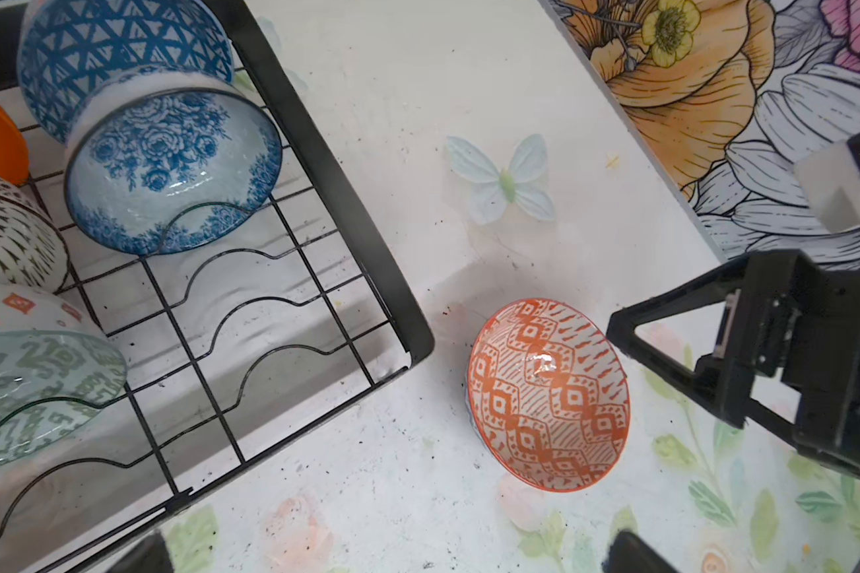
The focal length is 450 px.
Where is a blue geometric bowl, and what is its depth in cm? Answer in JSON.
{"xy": [115, 22], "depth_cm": 22.9}
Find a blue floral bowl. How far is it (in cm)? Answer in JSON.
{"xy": [172, 170], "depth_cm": 29.4}
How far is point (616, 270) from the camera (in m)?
0.40
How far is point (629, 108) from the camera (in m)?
0.53
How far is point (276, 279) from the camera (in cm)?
32.0
